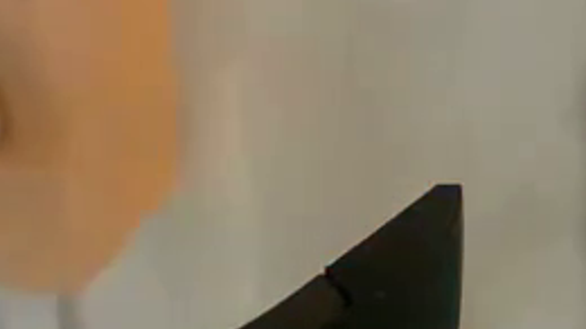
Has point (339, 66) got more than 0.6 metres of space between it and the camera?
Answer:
no
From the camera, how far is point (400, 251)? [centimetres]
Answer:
The depth is 8.6 centimetres.
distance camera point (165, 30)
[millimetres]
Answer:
Looks like 322 millimetres.
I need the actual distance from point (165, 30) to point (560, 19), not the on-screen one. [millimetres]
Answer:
Close to 164 millimetres.
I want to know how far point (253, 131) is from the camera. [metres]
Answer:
About 0.326 metres.
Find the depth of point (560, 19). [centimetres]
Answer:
The camera is 26.2 centimetres from point (560, 19).
